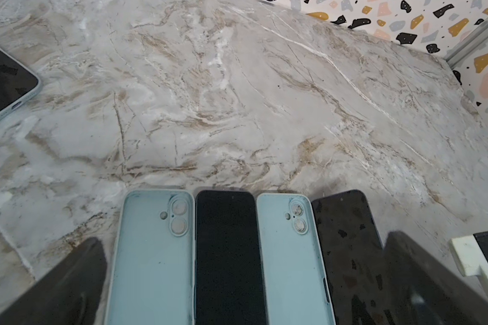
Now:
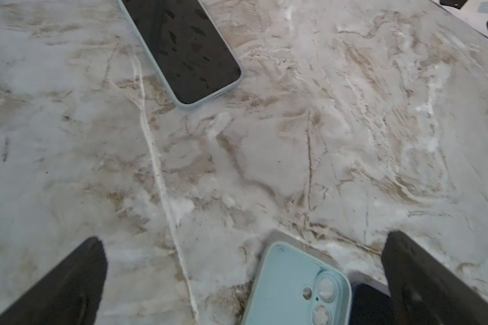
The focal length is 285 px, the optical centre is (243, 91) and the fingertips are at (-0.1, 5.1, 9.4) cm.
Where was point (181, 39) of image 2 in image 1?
out of view
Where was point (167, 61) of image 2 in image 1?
out of view
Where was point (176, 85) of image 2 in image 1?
out of view
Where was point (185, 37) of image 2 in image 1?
out of view
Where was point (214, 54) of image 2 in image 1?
[8, 75]
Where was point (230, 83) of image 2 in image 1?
[27, 92]
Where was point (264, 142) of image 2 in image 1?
[74, 127]
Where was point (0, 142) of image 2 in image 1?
out of view
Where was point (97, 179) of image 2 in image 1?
out of view
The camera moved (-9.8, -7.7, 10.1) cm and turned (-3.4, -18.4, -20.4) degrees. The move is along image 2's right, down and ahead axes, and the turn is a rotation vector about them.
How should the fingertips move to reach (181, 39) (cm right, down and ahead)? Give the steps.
In image 1: out of view, so can't triangulate
Depth ~ 27.7 cm
Right of the camera ~ -6.1 cm
Down from the camera ~ -4.7 cm
Offset = (right, down, depth) - fingertips = (-6.1, -4.7, 27.7) - (-0.1, 5.1, 9.4) = (-6.0, -9.8, 18.3) cm
Between the fingers? no
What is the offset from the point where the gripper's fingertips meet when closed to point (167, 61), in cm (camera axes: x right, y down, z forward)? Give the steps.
In image 1: out of view, so can't triangulate
Depth ~ 26.3 cm
Right of the camera ~ -7.0 cm
Down from the camera ~ -2.6 cm
Offset = (right, down, depth) - fingertips = (-7.0, -2.6, 26.3) - (-0.1, 5.1, 9.4) = (-6.9, -7.7, 16.9) cm
Between the fingers? no
